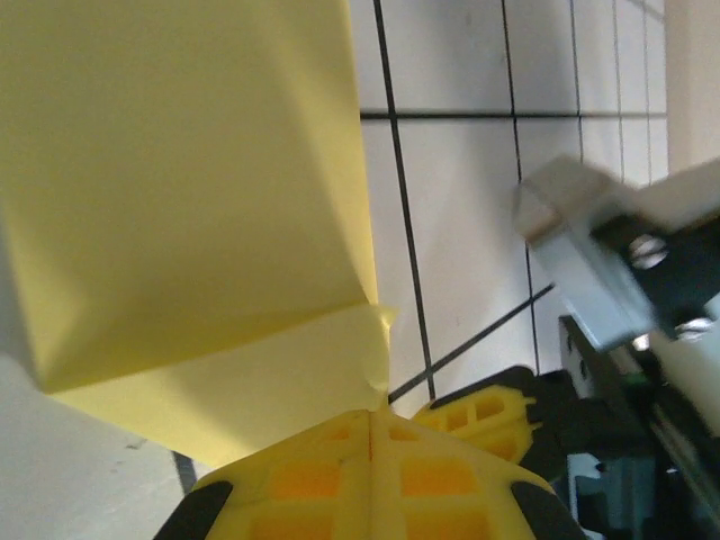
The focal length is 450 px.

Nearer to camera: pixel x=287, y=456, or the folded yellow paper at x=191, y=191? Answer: pixel x=287, y=456
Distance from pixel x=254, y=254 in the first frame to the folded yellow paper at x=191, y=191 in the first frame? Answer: 2 centimeters
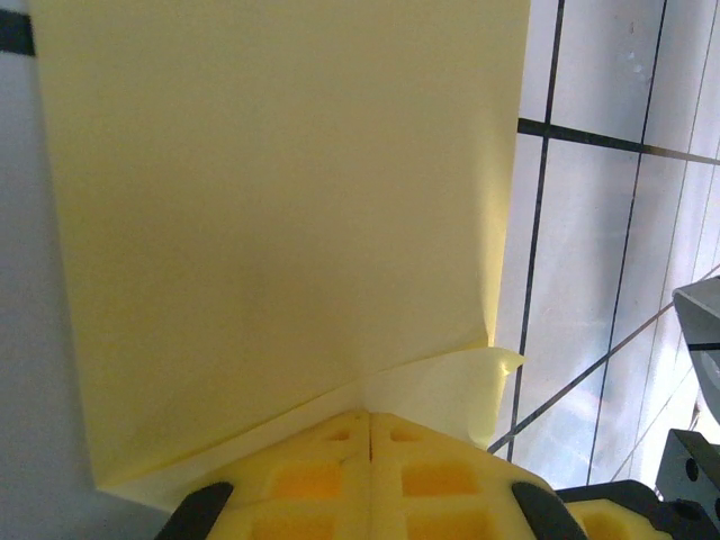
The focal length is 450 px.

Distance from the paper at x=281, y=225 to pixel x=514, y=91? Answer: 8 centimeters
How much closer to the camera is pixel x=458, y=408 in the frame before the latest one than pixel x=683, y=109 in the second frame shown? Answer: 9 centimeters
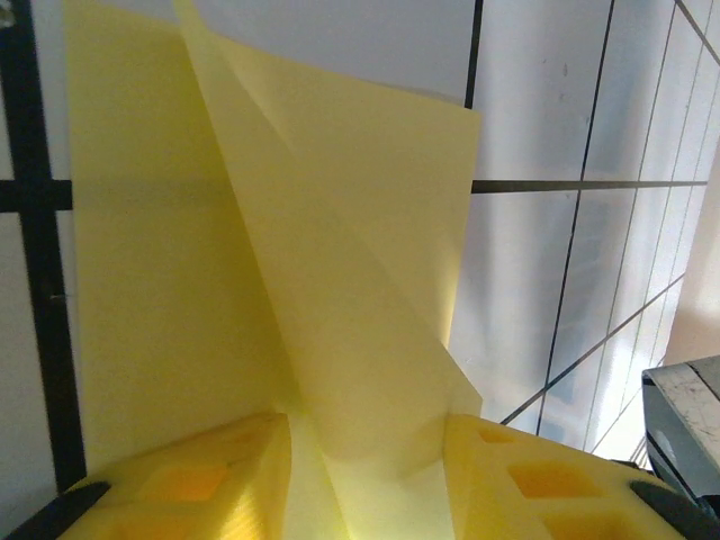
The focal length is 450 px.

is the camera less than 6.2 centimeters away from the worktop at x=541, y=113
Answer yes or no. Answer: no
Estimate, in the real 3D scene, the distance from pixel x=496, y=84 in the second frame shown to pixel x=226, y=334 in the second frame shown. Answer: 9 centimeters
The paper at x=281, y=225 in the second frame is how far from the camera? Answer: 7 centimeters
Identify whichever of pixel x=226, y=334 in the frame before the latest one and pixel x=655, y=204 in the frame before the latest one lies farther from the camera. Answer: pixel x=655, y=204 in the frame before the latest one
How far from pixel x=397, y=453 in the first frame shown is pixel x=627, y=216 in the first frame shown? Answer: 7 centimeters
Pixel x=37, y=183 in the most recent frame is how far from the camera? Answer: 6 centimeters
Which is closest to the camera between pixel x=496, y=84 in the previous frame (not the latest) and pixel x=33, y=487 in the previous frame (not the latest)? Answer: pixel x=33, y=487 in the previous frame (not the latest)
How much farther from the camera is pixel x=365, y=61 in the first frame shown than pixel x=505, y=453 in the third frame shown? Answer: 8 centimeters
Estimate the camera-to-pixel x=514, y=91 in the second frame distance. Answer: 11 centimeters
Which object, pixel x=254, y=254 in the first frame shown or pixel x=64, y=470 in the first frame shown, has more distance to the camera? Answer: pixel x=254, y=254 in the first frame shown
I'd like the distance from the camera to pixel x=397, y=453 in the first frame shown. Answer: 7 centimeters
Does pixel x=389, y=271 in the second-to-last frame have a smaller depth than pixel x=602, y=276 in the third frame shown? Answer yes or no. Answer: yes
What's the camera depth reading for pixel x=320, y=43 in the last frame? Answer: 8 centimeters
